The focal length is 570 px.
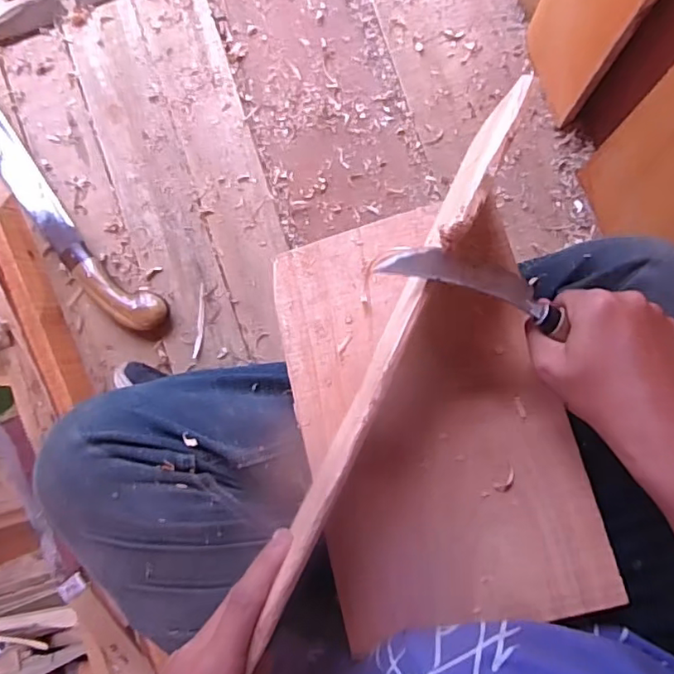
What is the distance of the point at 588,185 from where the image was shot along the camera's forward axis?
2.012 feet

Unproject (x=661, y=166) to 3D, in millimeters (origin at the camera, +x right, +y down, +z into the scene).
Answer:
(274, -143, 468)

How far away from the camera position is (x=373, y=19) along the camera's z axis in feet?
2.21

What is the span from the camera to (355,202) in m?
0.66

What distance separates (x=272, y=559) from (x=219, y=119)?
53.4 centimetres

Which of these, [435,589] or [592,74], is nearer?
[435,589]

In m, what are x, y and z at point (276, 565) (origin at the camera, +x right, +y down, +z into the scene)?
(-0.034, 0.134, 0.333)

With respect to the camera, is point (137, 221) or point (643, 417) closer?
point (643, 417)

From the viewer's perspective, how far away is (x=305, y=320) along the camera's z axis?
1.578 feet

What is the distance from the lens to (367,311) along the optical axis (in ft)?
1.55

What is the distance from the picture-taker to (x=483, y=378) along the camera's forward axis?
43.9 cm

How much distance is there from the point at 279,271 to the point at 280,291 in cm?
1.9

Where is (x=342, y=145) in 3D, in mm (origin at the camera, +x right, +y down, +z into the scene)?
(8, -223, 669)

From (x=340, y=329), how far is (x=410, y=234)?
0.10 meters

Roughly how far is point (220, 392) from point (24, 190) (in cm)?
40.6

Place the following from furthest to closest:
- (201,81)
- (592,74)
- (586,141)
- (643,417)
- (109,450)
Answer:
1. (201,81)
2. (586,141)
3. (592,74)
4. (109,450)
5. (643,417)

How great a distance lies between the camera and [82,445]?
1.371 feet

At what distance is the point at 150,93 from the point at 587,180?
519 mm

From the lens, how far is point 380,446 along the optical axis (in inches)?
17.40

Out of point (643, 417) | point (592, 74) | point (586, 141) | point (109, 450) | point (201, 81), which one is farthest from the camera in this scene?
point (201, 81)

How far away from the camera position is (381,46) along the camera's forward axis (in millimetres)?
668

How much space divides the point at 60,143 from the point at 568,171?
0.60 meters

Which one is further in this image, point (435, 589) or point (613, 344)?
point (435, 589)
